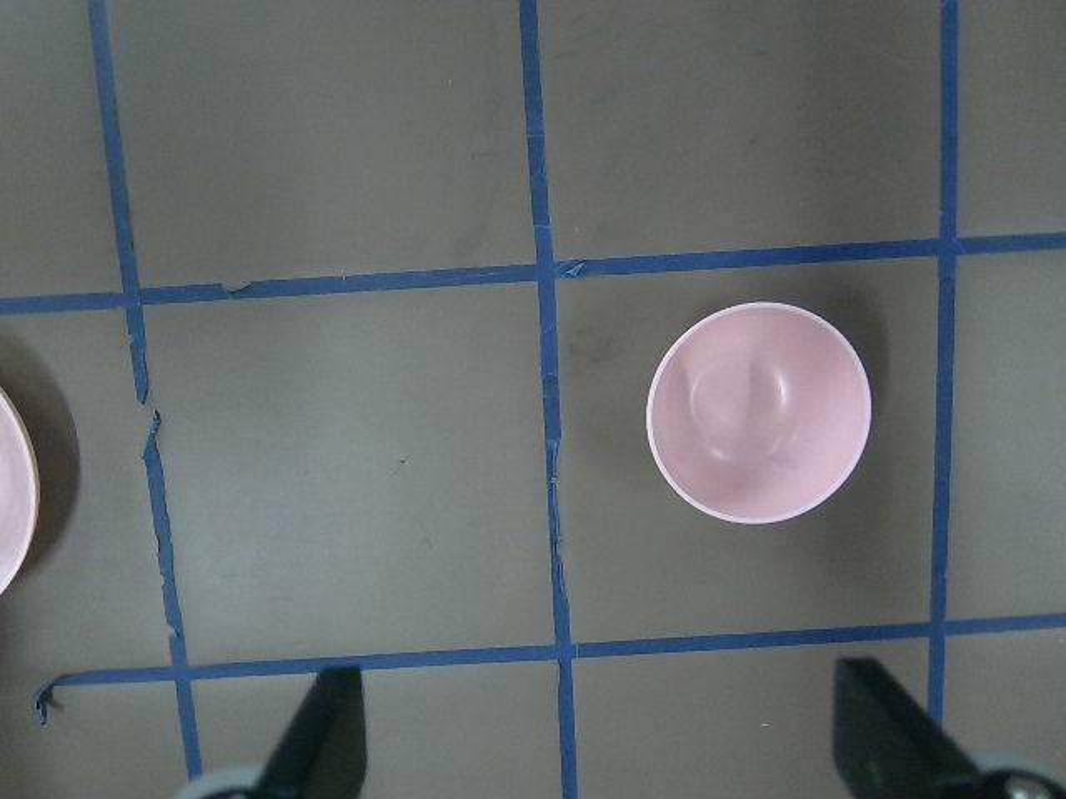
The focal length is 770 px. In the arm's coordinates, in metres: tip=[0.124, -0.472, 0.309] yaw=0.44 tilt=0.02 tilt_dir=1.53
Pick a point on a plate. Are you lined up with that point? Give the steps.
Plate: pixel (10, 493)
Going straight down, the gripper lands at: (556, 453)
Gap right in the picture ≈ -0.325 m
Gap up in the picture ≈ -0.015 m
Picture right, in the arm's axes = (cos(yaw), sin(yaw)) = (cos(0.44), sin(0.44)) = (0.905, 0.426)
Picture up, in the arm's axes = (-sin(yaw), cos(yaw)) = (-0.426, 0.905)
Move = gap right * picture right + gap up * picture up = -0.325 * (0.905, 0.426) + (-0.015) * (-0.426, 0.905) = (-0.288, -0.152) m
Goal = tip + move = (0.124, -0.472) + (-0.288, -0.152) = (-0.164, -0.624) m
Length of the move = sqrt((-0.288)^2 + (-0.152)^2) = 0.326 m
Lined up (within 0.02 m)? 0.326 >= 0.02, so no
